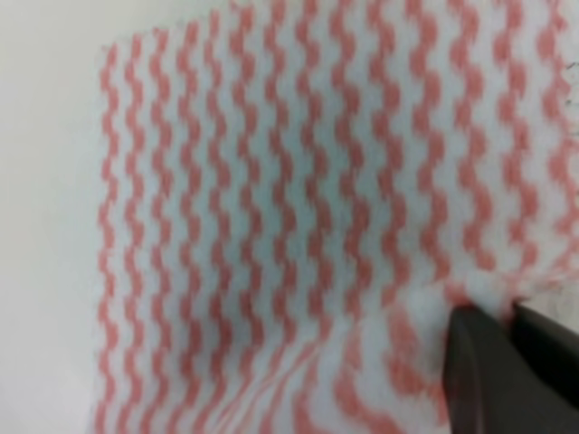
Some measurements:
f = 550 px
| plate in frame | no |
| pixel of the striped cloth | (289, 200) |
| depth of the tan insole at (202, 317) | not in view |
